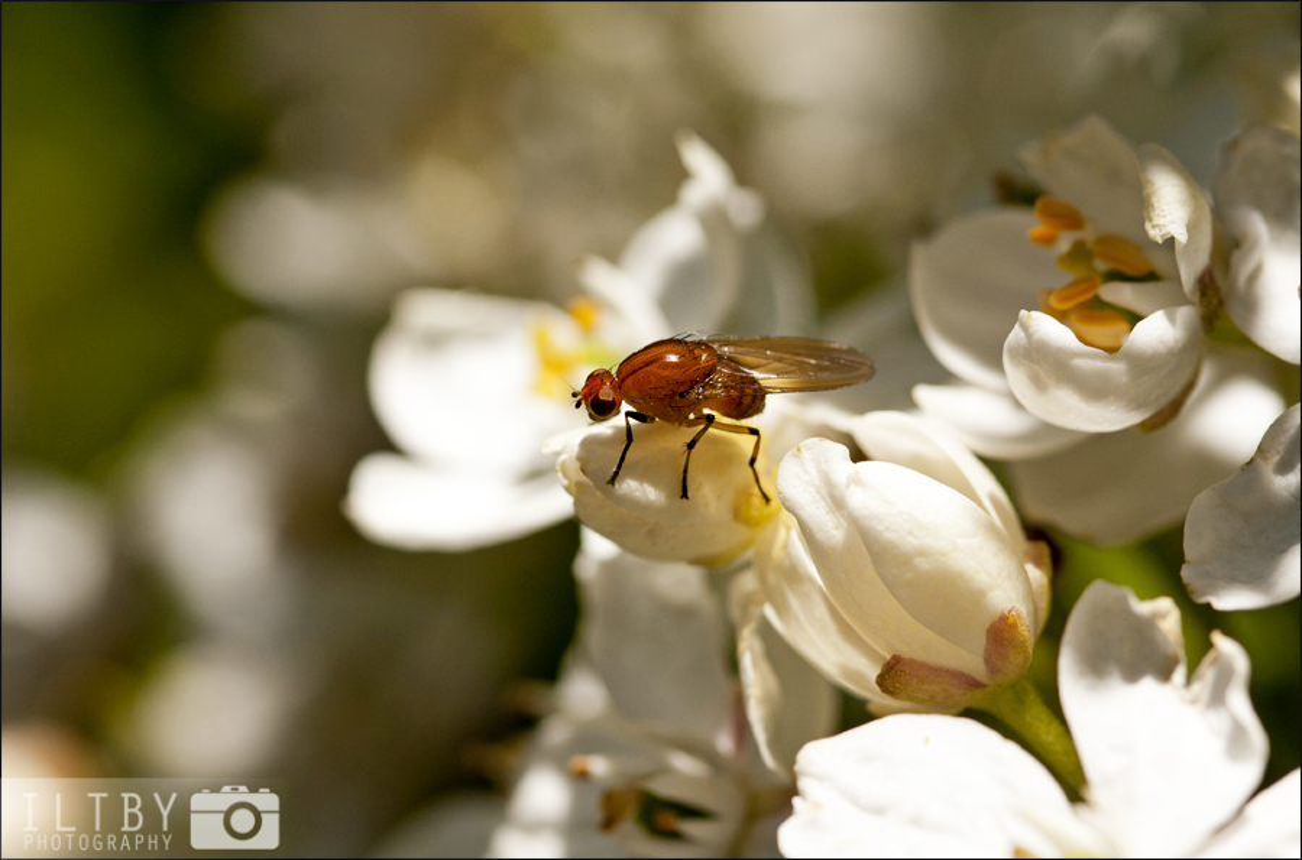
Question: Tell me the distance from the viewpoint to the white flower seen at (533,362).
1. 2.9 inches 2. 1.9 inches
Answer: 1.

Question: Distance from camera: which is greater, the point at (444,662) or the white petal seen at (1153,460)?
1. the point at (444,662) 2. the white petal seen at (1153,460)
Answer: 1.

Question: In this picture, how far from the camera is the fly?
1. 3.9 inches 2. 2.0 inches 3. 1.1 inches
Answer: 2.

